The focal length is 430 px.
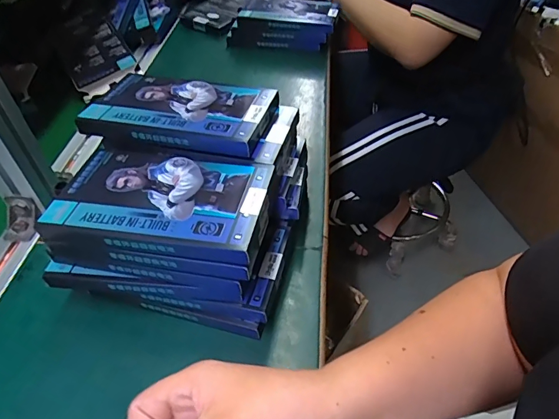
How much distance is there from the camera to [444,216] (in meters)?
1.276

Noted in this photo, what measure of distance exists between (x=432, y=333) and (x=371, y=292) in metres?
0.994

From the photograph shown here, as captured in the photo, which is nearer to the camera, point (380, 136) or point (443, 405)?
point (443, 405)

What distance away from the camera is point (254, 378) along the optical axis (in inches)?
9.46

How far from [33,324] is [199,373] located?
0.217 meters

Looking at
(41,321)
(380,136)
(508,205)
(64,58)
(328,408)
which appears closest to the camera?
(328,408)

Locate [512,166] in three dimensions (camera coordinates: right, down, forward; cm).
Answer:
(63.2, -11.8, 113.2)

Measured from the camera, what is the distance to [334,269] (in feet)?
4.031

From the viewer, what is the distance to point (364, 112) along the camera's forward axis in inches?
42.31

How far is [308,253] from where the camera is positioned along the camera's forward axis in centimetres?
43.0

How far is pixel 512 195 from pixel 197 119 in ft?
3.518

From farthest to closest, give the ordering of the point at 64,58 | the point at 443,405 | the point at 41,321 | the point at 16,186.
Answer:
1. the point at 64,58
2. the point at 16,186
3. the point at 41,321
4. the point at 443,405

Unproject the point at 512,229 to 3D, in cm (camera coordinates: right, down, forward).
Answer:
(69.1, 5.9, 123.7)

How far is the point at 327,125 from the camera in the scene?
579 millimetres

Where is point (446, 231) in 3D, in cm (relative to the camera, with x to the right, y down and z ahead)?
(51.3, 6.8, 128.9)

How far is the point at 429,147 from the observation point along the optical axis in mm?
938

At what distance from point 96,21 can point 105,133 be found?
1.329 feet

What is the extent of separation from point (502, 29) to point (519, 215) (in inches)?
21.45

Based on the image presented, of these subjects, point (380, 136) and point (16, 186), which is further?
point (380, 136)

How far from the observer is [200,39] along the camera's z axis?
31.63 inches

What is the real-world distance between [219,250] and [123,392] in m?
0.149

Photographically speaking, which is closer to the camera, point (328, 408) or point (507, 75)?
point (328, 408)

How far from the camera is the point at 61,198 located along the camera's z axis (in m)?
0.350
